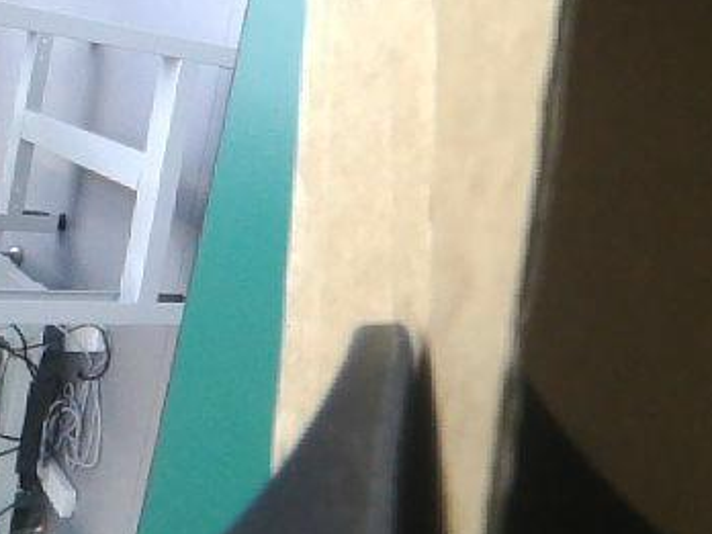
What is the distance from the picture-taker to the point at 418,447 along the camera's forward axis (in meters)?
0.095

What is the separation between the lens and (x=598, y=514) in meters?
0.079

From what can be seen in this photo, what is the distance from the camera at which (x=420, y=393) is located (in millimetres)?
97

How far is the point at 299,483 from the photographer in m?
0.087

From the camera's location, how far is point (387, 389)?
0.101 meters

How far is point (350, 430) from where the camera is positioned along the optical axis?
94 millimetres

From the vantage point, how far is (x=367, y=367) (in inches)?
4.18

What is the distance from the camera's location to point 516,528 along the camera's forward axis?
7.8 cm
